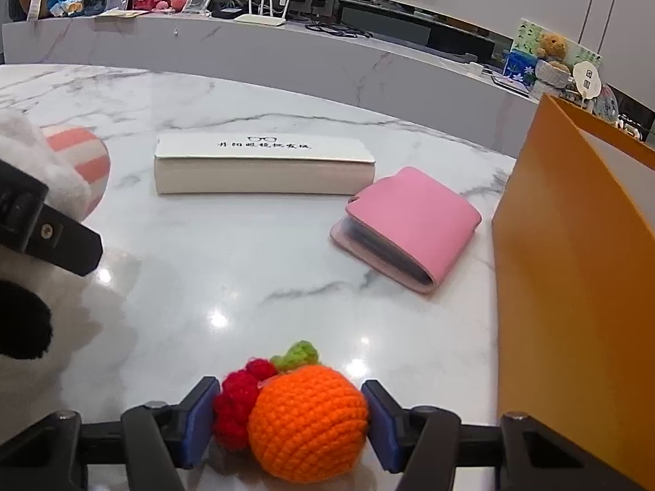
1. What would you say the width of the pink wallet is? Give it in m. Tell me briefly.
About 0.070 m.
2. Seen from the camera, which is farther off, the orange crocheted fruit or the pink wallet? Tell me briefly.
The pink wallet sits farther back.
